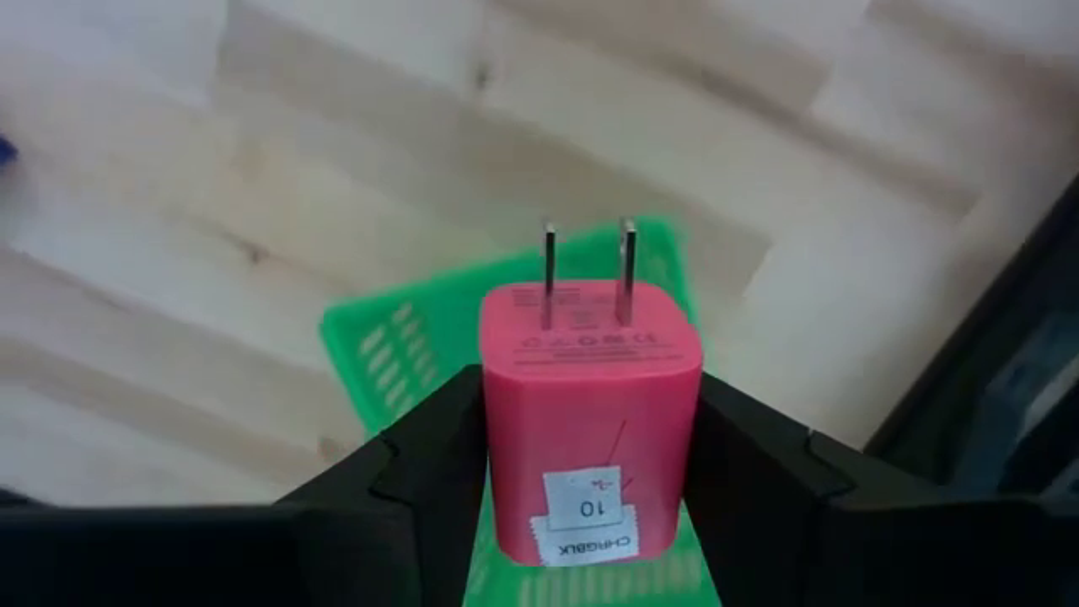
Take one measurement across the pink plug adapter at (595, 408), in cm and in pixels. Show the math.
True size ~ 4.8 cm
Opposite edges: (586, 281), (606, 560)
Apparent size = sqrt((606 - 586)**2 + (560 - 281)**2) = 280 px
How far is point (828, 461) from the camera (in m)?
0.065
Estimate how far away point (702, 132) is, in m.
0.196
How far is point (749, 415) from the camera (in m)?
0.079
